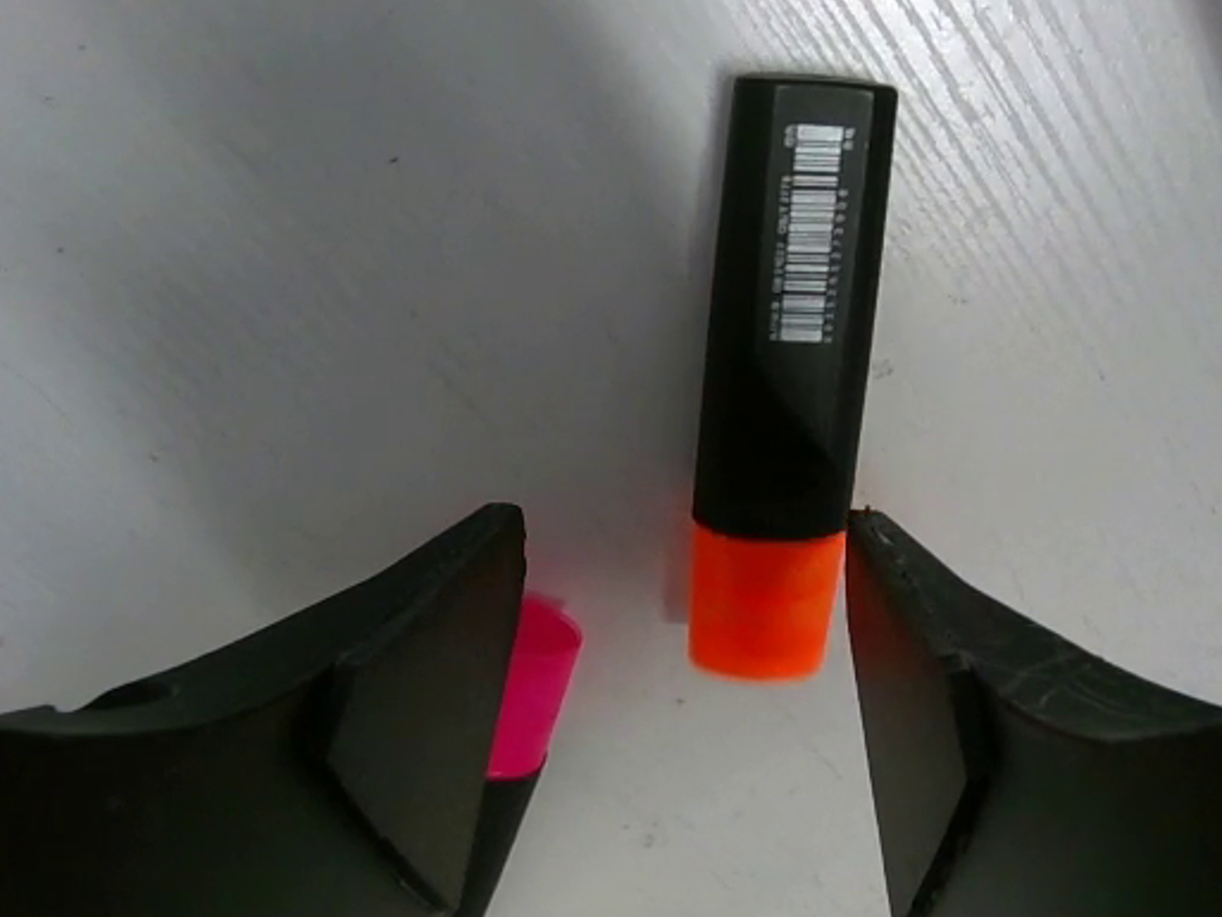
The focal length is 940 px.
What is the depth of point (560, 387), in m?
0.16
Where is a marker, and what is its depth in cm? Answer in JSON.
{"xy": [808, 141], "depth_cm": 13.3}
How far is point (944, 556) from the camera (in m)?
0.18
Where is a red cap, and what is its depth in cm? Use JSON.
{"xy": [765, 594], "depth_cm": 16.3}
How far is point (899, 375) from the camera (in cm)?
16.4
